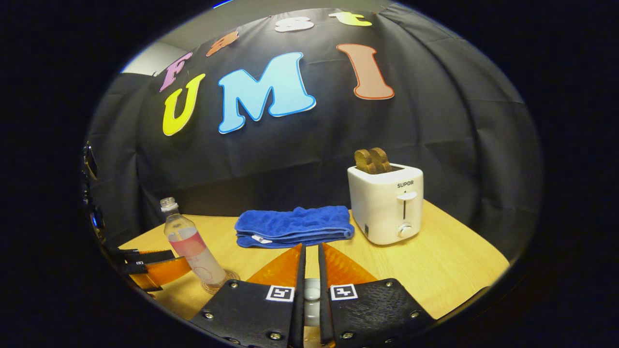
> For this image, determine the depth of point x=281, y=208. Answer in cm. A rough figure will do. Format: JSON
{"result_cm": 52}
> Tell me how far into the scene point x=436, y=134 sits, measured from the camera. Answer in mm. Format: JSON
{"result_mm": 380}
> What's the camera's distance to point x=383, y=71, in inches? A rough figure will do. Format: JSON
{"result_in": 15}
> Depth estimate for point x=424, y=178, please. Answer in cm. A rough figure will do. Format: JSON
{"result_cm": 44}
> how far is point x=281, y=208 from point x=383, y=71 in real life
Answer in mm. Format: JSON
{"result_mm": 689}
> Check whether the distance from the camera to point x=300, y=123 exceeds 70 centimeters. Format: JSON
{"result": false}
